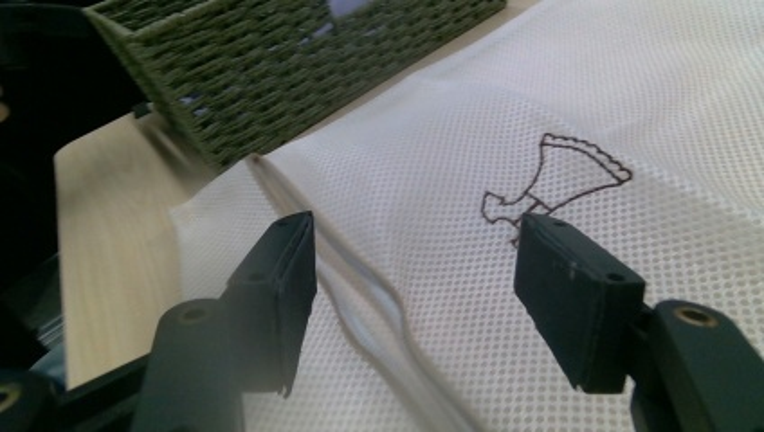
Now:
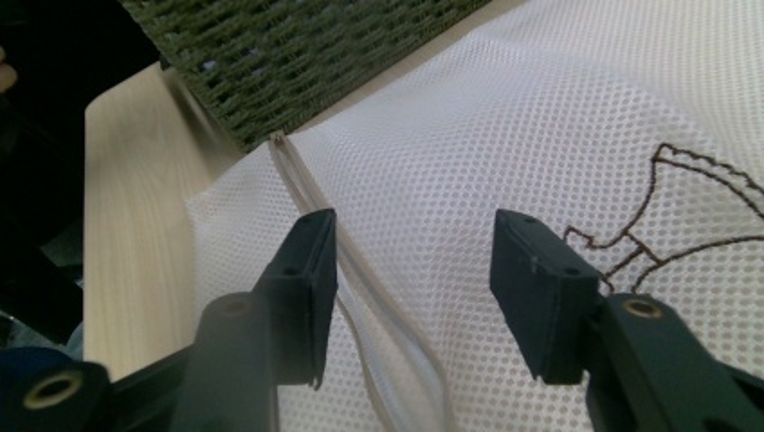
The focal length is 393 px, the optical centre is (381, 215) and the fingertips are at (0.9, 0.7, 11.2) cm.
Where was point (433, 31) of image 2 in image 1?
[379, 78]
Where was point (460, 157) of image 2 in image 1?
[406, 158]
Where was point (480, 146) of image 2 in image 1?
[420, 149]
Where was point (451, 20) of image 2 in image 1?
[393, 70]
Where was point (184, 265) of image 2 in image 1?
[168, 267]
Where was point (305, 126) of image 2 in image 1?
[277, 148]
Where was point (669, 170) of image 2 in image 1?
[551, 149]
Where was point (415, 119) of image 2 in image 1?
[369, 134]
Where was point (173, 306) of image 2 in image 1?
[159, 301]
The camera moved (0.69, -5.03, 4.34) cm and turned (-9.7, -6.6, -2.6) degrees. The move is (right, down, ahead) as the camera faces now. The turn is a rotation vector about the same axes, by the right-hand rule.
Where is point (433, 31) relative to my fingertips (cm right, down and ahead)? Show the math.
Same point in image 1: (379, 78)
Lens distortion: small
Without the rotation = (379, 78) rotated by (9.7, 6.6, 2.6) degrees = (435, -2)
Disparity in y = -2 - 31 = -33 px
Pixels from centre = -2 - 215 = -217 px
Depth = (focal length * move down - pixels from centre * move ahead) / disparity = (393 * (-5.03) - (-217) * 4.34) / (-33) = (-1976.79 - (-941.78)) / (-33) = -1035.01 / (-33) = 31.4 cm
Right of the camera ≈ 4.2 cm
Down from the camera ≈ -14.9 cm
From the fingertips = (right, down, depth) - fingertips = (4.2, -14.9, 31.4) - (0.9, 0.7, 11.2) = (3.3, -15.6, 20.2) cm
Between the fingers? no
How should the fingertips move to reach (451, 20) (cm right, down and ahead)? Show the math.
Same point in image 1: (393, 70)
Lens distortion: small
Without the rotation = (393, 70) rotated by (9.7, 6.6, 2.6) degrees = (451, -12)
Disparity in y = -12 - 20 = -32 px
Pixels from centre = -12 - 215 = -227 px
Depth = (focal length * move down - pixels from centre * move ahead) / disparity = (393 * (-5.03) - (-227) * 4.34) / (-32) = (-1976.79 - (-985.18)) / (-32) = -991.61 / (-32) = 31.0 cm
Right of the camera ≈ 5.6 cm
Down from the camera ≈ -15.5 cm
From the fingertips = (right, down, depth) - fingertips = (5.6, -15.5, 31.0) - (0.9, 0.7, 11.2) = (4.7, -16.2, 19.8) cm
Between the fingers? no
